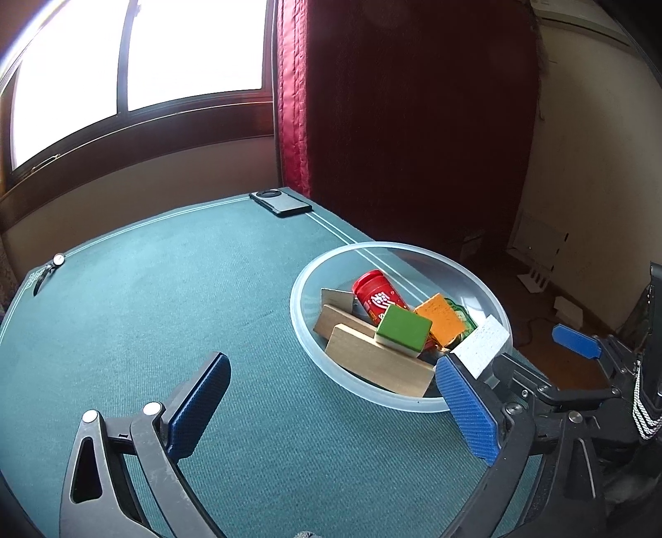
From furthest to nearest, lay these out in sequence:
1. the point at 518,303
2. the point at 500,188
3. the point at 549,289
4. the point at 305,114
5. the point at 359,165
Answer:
the point at 549,289
the point at 518,303
the point at 500,188
the point at 359,165
the point at 305,114

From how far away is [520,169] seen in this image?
1201mm

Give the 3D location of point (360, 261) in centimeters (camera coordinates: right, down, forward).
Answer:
(3.7, -2.4, 32.9)

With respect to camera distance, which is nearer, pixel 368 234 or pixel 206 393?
pixel 206 393

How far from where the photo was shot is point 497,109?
78.6cm

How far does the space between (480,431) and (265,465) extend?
143 mm

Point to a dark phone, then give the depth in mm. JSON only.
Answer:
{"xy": [281, 202], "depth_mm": 493}

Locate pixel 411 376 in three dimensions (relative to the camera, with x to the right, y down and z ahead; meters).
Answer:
(0.061, 0.073, 0.178)

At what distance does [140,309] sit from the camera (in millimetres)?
240

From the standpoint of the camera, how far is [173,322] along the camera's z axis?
0.23m

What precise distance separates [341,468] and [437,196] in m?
0.87

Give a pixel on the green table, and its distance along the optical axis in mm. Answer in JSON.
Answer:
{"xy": [166, 310], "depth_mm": 245}

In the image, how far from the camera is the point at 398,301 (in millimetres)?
221

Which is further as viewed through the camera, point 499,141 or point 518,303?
point 518,303

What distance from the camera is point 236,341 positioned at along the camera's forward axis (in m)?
0.22

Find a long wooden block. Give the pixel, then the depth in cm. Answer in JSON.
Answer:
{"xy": [372, 365], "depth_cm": 19.0}

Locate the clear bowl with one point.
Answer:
(309, 344)

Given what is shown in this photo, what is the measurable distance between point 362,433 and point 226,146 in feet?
2.43

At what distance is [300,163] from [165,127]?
404mm

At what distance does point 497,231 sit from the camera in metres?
1.34

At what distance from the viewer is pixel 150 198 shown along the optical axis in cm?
55.5
